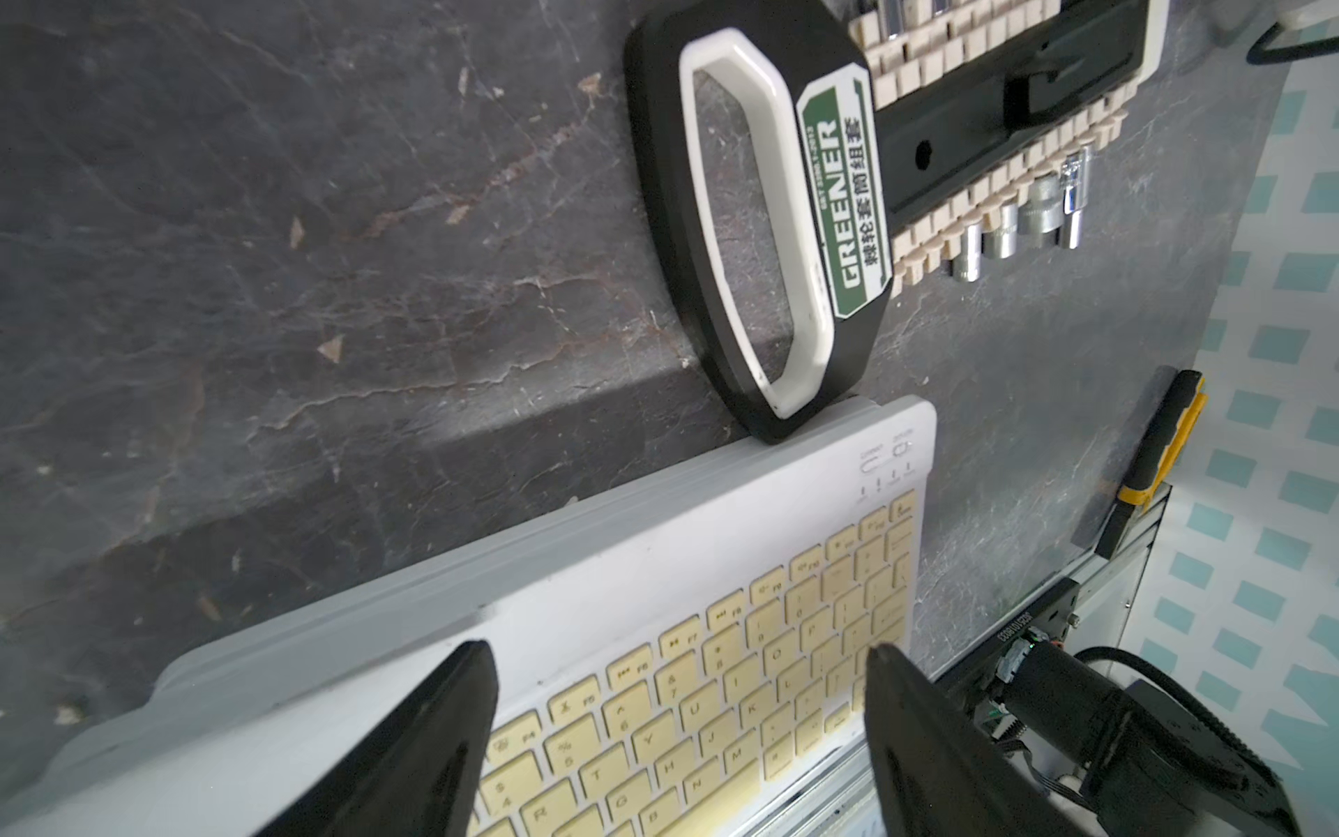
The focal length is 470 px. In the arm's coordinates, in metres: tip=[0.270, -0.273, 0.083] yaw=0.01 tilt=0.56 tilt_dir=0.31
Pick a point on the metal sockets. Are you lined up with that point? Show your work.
Metal sockets: pixel (1007, 234)
Going straight down, the gripper lands at: (600, 563)
Gap right in the image ≈ 0.209 m
Gap up in the image ≈ 0.082 m
Image right, in the arm's axes = (cos(yaw), sin(yaw)) = (cos(0.01), sin(0.01)) = (1.000, 0.010)
Image up, in the arm's axes = (-sin(yaw), cos(yaw)) = (-0.010, 1.000)
Move = gap right * image right + gap up * image up = 0.209 * (1.000, 0.010) + 0.082 * (-0.010, 1.000) = (0.208, 0.084) m
Target = tip + move = (0.270, -0.273) + (0.208, 0.084) = (0.478, -0.189) m
Length of the move = sqrt(0.208^2 + 0.084^2) = 0.224 m
Lined up (within 0.02 m)? 0.224 >= 0.02, so no
